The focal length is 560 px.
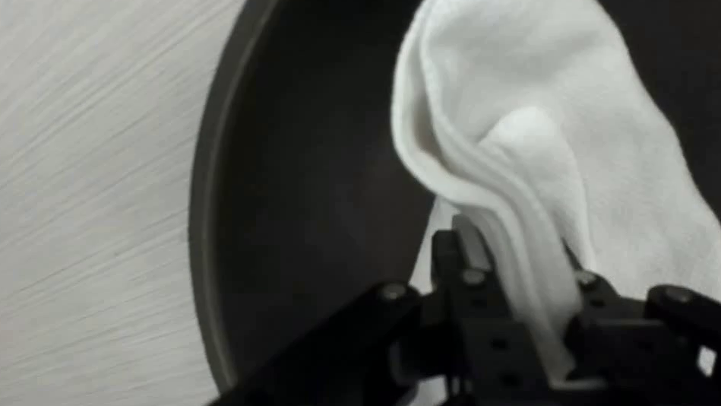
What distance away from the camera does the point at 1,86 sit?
26.7cm

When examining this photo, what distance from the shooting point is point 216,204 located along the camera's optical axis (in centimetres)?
16.0

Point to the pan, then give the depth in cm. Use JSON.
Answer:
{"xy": [314, 168], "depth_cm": 18.6}

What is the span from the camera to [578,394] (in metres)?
0.093

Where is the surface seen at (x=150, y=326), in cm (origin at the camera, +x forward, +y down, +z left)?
(30.3, 6.5, 11.0)

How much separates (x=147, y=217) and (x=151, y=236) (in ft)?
0.033

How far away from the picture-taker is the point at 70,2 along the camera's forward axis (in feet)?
0.753

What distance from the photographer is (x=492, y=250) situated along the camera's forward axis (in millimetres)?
141

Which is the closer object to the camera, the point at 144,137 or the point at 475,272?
the point at 475,272

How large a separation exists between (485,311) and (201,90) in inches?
6.10

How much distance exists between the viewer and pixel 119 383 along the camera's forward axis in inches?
13.35

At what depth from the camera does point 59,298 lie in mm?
324

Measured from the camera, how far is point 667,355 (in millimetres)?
94

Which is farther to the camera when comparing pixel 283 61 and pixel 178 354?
pixel 178 354

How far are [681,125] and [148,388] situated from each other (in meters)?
0.304

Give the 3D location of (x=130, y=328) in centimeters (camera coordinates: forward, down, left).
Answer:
(31.0, 6.7, 12.4)

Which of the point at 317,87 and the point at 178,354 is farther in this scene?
the point at 178,354

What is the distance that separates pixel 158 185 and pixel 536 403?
212 mm
